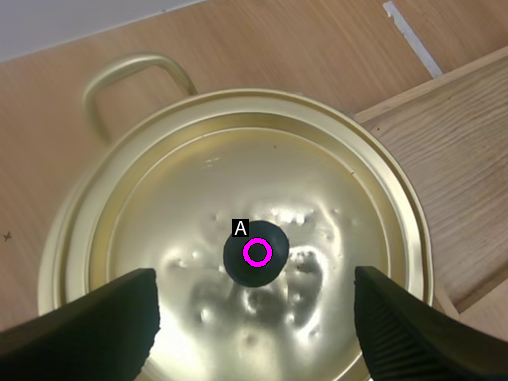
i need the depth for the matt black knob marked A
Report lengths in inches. 5.3 inches
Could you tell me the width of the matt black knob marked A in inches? 1.1 inches
